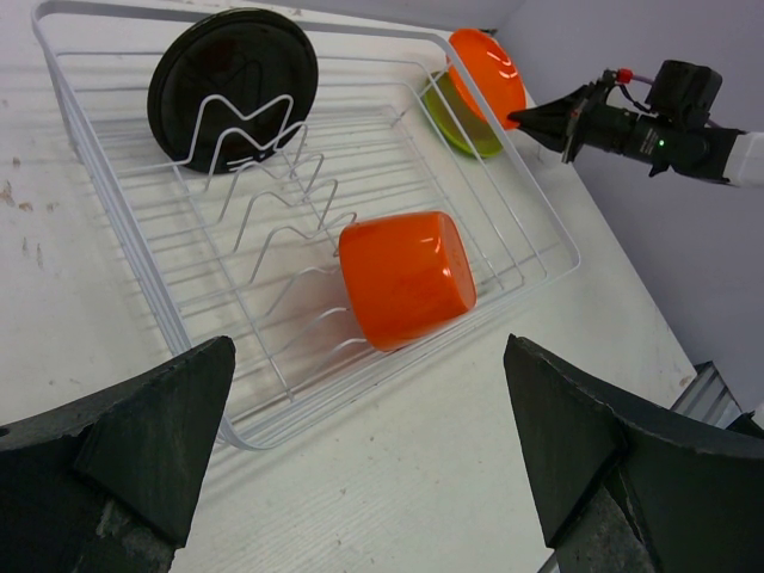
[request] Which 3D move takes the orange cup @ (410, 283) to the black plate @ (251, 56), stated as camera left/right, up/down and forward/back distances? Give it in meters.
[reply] left 0.123, up 0.177 and forward 0.018
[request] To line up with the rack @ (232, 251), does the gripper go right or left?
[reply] left
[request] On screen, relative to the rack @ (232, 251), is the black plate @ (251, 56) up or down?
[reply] up
